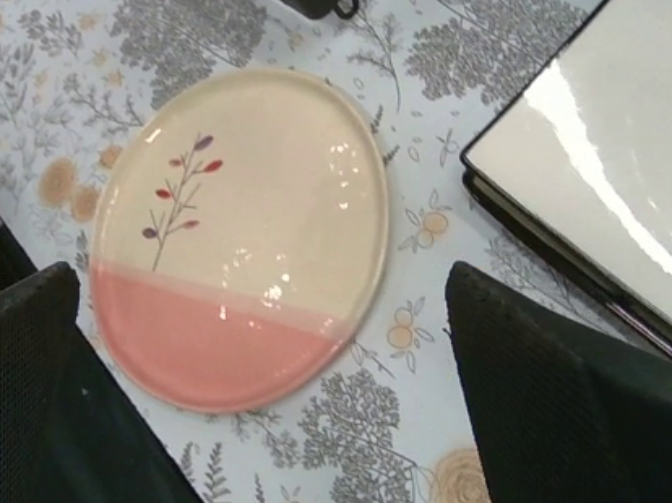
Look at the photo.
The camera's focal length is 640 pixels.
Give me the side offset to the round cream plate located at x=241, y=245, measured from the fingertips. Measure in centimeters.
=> left: 1.4
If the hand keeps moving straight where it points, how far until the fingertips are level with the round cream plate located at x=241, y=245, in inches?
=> 5.5
